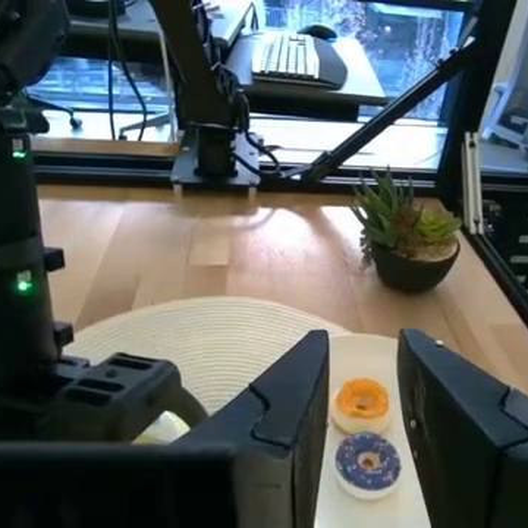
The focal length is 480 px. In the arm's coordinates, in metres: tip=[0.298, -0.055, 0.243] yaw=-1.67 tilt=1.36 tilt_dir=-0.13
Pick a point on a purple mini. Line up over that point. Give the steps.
Purple mini: pixel (365, 459)
Where the gripper would land: below the picture
Offset right in the picture: about 0.048 m
Offset up in the picture: about 0.141 m
Picture right, in the arm's axes = (cos(yaw), sin(yaw)) = (cos(-1.67), sin(-1.67)) = (-0.099, -0.995)
Picture up, in the arm's axes = (-sin(yaw), cos(yaw)) = (0.995, -0.099)
Move = offset right * picture right + offset up * picture up = 0.048 * (-0.099, -0.995) + 0.141 * (0.995, -0.099) = (0.136, -0.062) m
Target = tip + move = (0.298, -0.055) + (0.136, -0.062) = (0.434, -0.117) m
Length of the move = sqrt(0.136^2 + (-0.062)^2) = 0.149 m
Already lined up (within 0.02 m)? 0.149 >= 0.02, so no
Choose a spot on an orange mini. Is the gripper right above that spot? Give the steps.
Orange mini: pixel (363, 399)
Where the gripper would land: below the picture
Offset right in the picture: about 0.049 m
Offset up in the picture: about 0.194 m
Picture right, in the arm's axes = (cos(yaw), sin(yaw)) = (cos(-1.67), sin(-1.67)) = (-0.099, -0.995)
Picture up, in the arm's axes = (-sin(yaw), cos(yaw)) = (0.995, -0.099)
Move = offset right * picture right + offset up * picture up = 0.049 * (-0.099, -0.995) + 0.194 * (0.995, -0.099) = (0.188, -0.068) m
Target = tip + move = (0.298, -0.055) + (0.188, -0.068) = (0.486, -0.123) m
Length of the move = sqrt(0.188^2 + (-0.068)^2) = 0.200 m
Lined up (within 0.02 m)? 0.200 >= 0.02, so no
